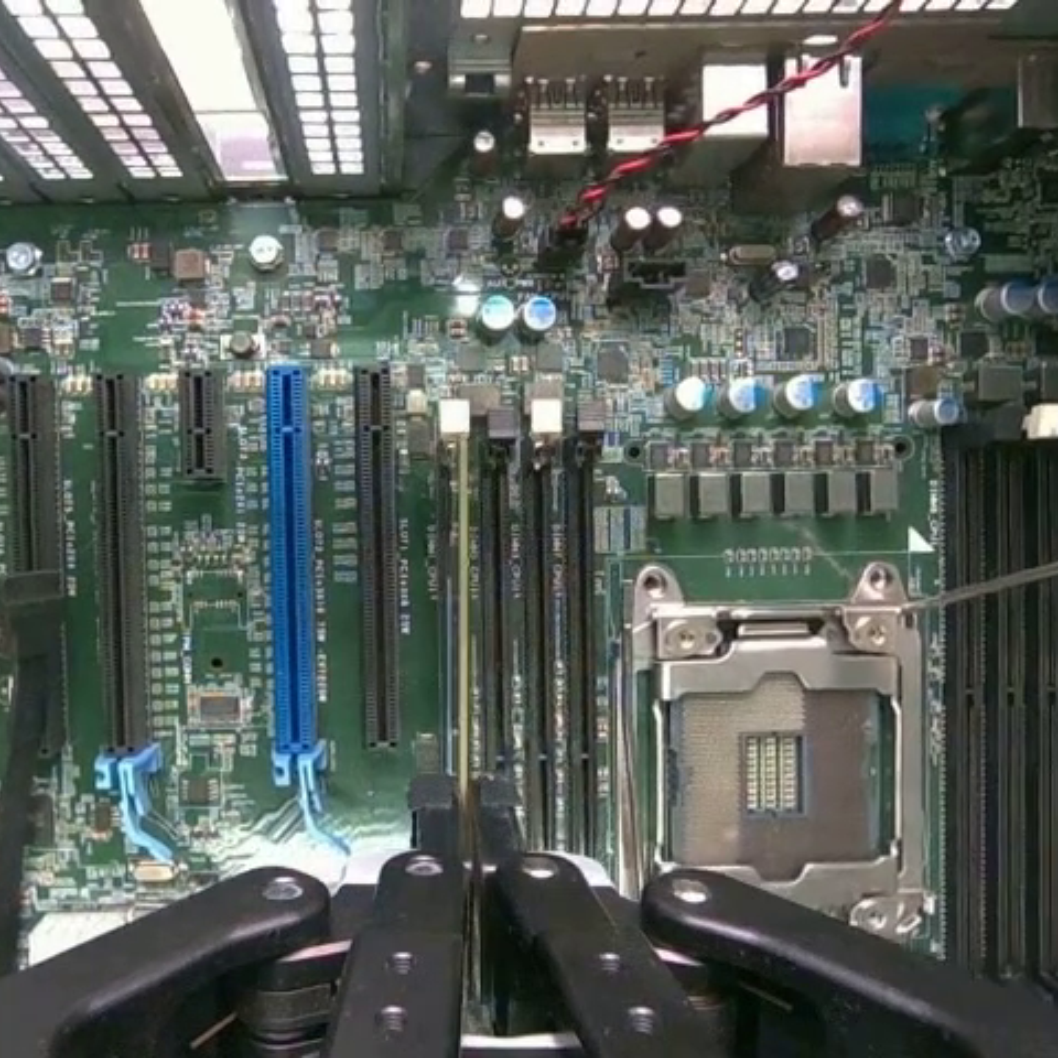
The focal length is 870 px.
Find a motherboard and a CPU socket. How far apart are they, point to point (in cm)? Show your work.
Motherboard: at (371, 497), depth: about 20.7 cm
CPU socket: at (787, 748), depth: about 21.3 cm
Gap in the image plane: about 12.0 cm
Depth gap = 21.3 - 20.7 = 0.6 cm
Distance = sqrt(gap in the image plane^2 + depth gap^2) = sqrt(12.0^2 + 0.6^2) = 12.0 cm
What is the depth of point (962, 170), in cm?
21.2
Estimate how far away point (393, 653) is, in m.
0.210
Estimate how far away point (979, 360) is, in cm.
21.4
